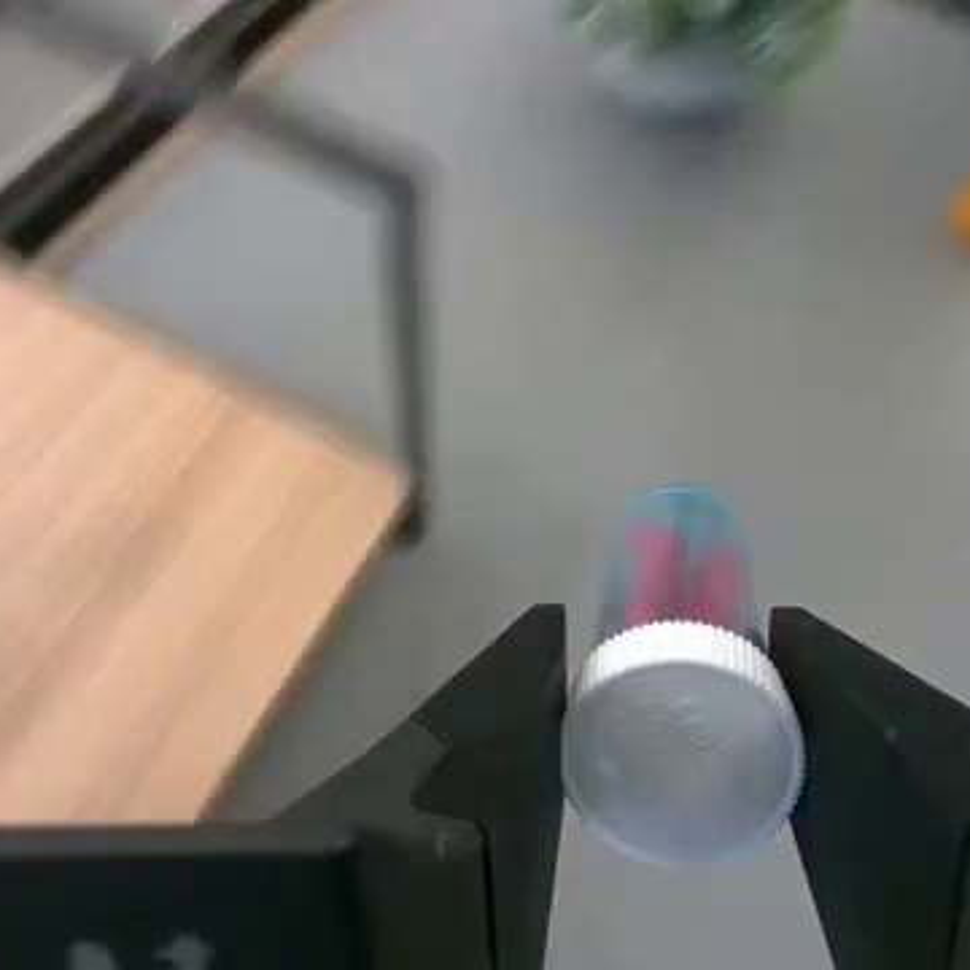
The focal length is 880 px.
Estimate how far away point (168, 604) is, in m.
0.261
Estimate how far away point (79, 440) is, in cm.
27.7
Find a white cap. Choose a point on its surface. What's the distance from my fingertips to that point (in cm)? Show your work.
Where the fingertips would meet: at (670, 645), depth ≈ 11.0 cm
White cap: at (680, 718), depth ≈ 8.7 cm
Forward = object depth − fingertip depth = 8.7 − 11.0 = -2.3 cm
Right of the fingertips ≈ -0.1 cm
Down from the fingertips ≈ 0.3 cm
Total distance = √(forward² + right² + down²) = √((-2.3)² + (-0.1)² + 0.3²) = 2.3 cm
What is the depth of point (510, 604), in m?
0.322
